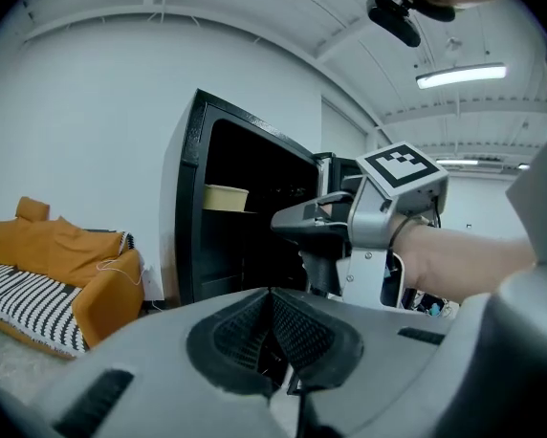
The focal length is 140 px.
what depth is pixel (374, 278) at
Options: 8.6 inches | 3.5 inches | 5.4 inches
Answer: 3.5 inches
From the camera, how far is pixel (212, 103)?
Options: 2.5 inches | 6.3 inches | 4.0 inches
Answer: 6.3 inches
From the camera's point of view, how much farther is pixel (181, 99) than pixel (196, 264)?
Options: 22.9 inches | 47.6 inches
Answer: 22.9 inches
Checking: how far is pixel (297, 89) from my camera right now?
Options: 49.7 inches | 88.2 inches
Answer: 49.7 inches
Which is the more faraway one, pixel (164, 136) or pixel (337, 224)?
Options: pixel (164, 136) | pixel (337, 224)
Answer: pixel (164, 136)
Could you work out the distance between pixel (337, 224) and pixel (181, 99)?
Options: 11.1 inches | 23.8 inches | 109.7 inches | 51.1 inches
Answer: 51.1 inches
